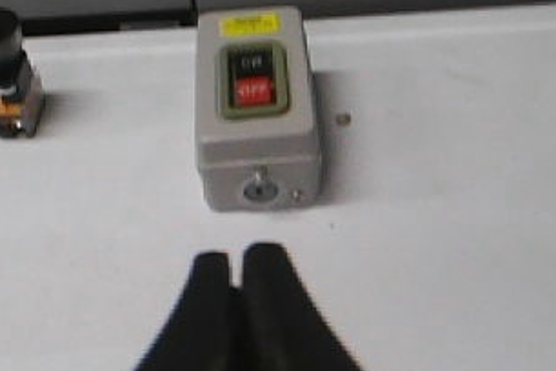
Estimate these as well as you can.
<question>Depth to the grey control box, please.</question>
<answer>16.1 inches</answer>
<question>Find the true width of the grey control box.</question>
<answer>2.2 inches</answer>
<question>Report the longest visible dimension of the grey control box.</question>
<answer>4.2 inches</answer>
